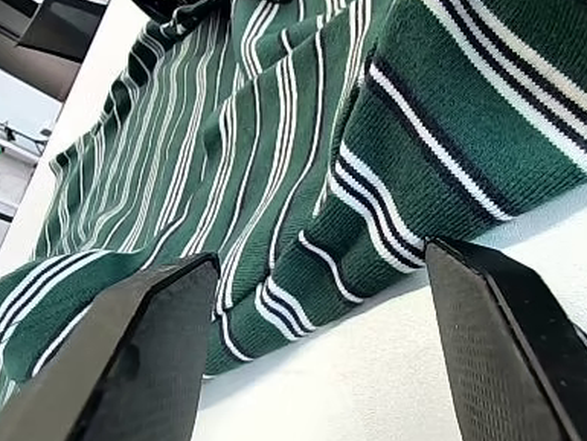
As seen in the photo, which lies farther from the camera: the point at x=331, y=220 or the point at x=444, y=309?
point at x=331, y=220
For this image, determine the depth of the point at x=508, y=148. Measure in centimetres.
9.6
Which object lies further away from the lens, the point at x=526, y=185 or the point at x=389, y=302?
point at x=389, y=302
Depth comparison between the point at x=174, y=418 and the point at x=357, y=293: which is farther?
point at x=357, y=293
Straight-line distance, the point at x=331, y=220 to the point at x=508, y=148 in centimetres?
4.4
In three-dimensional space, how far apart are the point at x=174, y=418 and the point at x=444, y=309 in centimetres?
5.3
